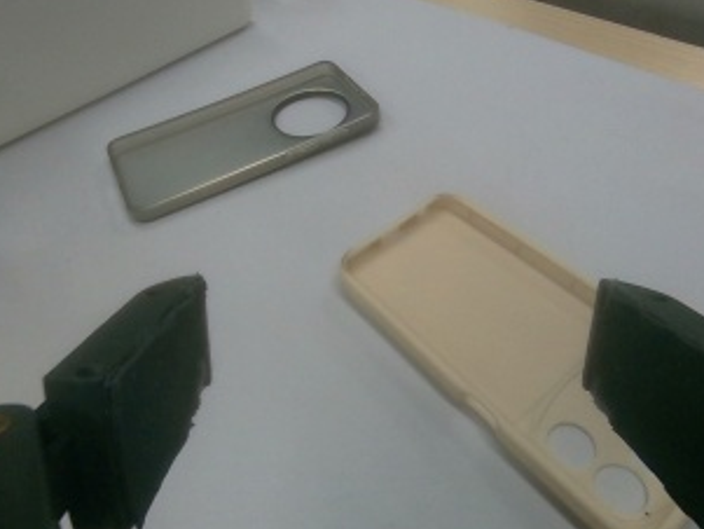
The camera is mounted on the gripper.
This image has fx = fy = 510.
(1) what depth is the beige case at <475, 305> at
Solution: The distance between the lens and the beige case at <475, 305> is 9.3 inches.
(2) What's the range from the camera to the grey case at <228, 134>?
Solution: The grey case at <228, 134> sits 13.1 inches from the camera.
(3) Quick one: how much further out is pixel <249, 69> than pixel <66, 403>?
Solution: Along the viewing axis, pixel <249, 69> lies beyond pixel <66, 403> by 12.8 inches.
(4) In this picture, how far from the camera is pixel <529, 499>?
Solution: The z-distance from the camera to pixel <529, 499> is 7.1 inches.
